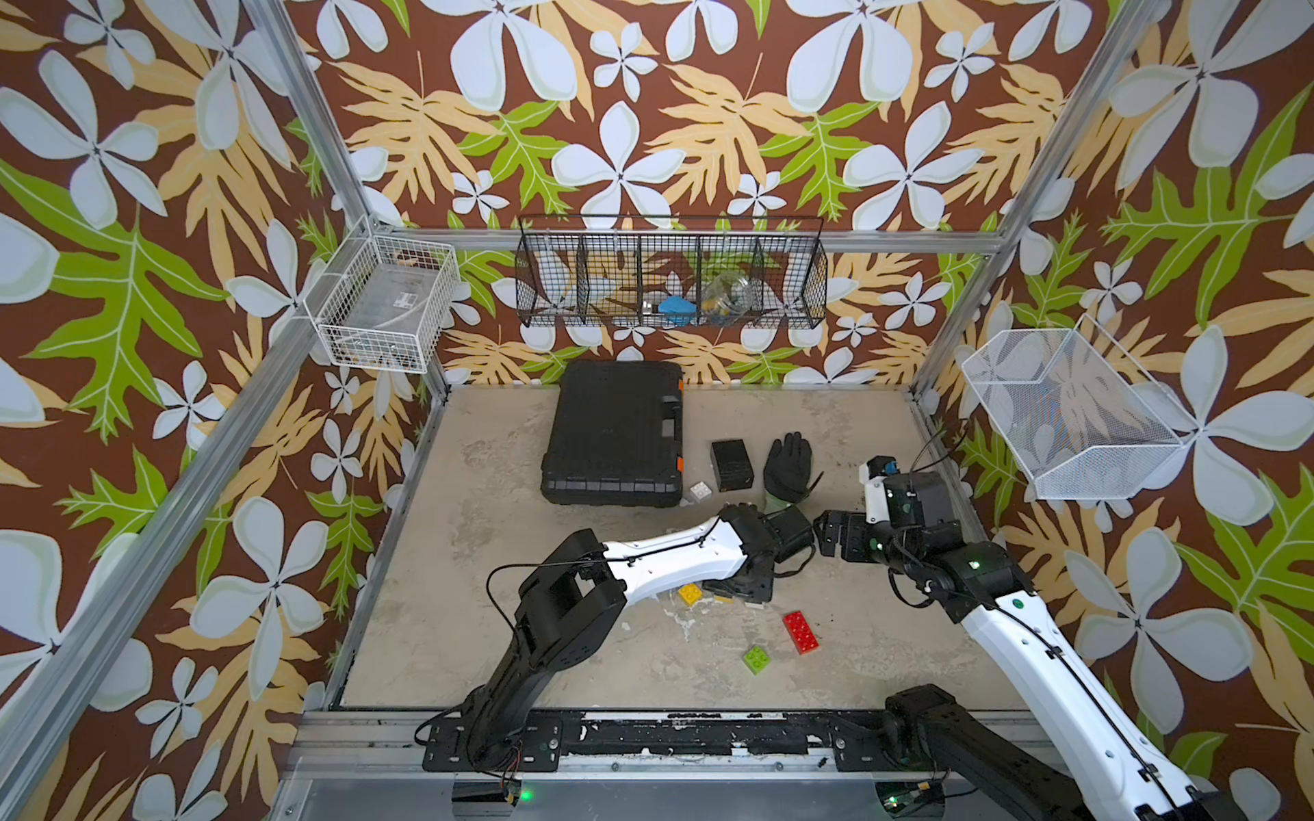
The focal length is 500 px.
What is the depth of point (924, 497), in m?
0.561
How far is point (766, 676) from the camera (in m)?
0.824
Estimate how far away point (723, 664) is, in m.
0.834
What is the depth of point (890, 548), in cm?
62.5
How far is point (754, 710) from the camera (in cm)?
79.1
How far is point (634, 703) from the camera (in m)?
0.795
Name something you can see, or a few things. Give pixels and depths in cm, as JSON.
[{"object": "yellow lego brick", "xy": [690, 594], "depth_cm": 88.8}, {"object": "red lego brick", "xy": [803, 637], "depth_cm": 84.5}, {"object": "lime green lego brick", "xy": [756, 661], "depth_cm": 81.9}, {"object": "black green work glove", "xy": [787, 464], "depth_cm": 107.1}, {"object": "small black battery box", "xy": [735, 471], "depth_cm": 101.8}, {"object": "black base rail", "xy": [852, 741], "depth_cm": 75.2}]
